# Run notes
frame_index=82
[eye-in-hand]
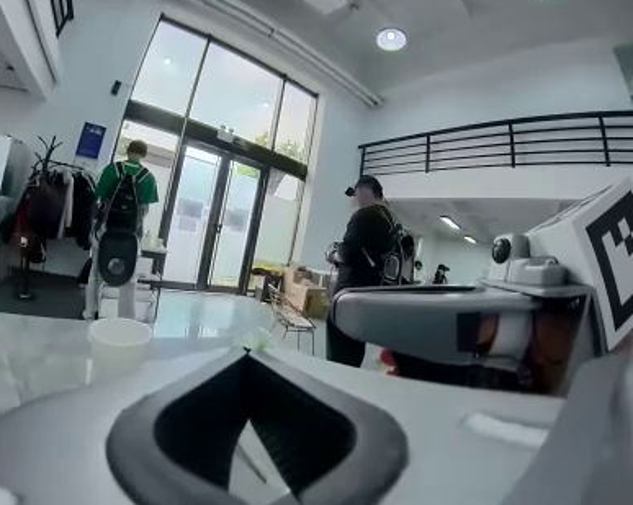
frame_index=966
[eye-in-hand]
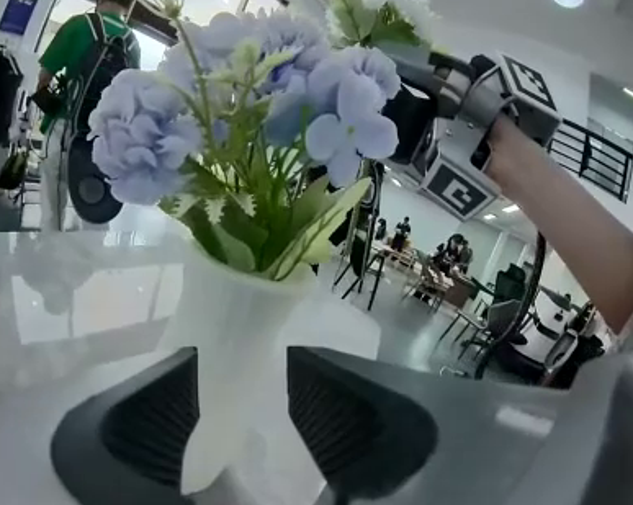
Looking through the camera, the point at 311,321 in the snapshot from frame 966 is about 58cm away.
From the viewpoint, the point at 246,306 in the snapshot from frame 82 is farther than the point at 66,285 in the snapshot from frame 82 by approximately 169cm.
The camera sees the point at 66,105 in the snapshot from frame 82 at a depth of 167cm.
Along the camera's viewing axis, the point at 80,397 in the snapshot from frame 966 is 17cm out.
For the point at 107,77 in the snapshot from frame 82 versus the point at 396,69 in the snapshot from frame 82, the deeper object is the point at 396,69 in the snapshot from frame 82.
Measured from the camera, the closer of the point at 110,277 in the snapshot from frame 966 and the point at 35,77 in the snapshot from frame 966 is the point at 110,277 in the snapshot from frame 966.
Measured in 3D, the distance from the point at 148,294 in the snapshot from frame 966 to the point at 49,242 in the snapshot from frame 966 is 27cm.
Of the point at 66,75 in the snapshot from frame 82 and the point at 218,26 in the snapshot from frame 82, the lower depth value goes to the point at 66,75 in the snapshot from frame 82.
